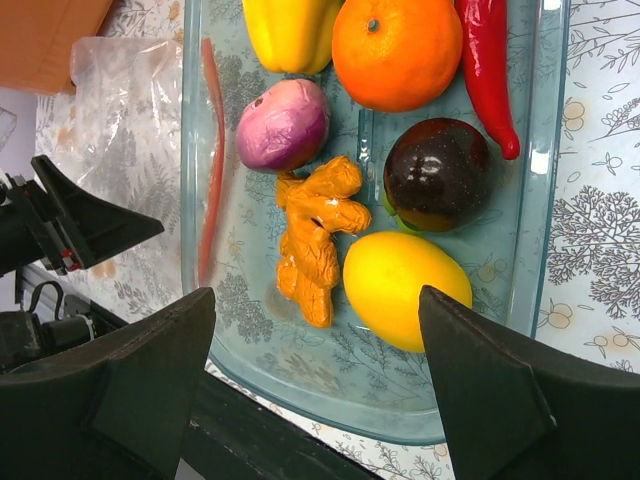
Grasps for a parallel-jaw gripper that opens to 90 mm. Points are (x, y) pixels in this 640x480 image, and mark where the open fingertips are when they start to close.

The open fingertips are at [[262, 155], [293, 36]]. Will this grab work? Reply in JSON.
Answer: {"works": false, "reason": "finger_hits_object"}

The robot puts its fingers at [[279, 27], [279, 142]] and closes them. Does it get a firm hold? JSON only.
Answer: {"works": false, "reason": "finger_hits_object"}

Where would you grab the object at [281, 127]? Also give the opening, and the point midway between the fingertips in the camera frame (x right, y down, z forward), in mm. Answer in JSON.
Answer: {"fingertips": [[274, 187], [305, 67]], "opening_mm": 90, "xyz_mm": [-23, -86, 294]}

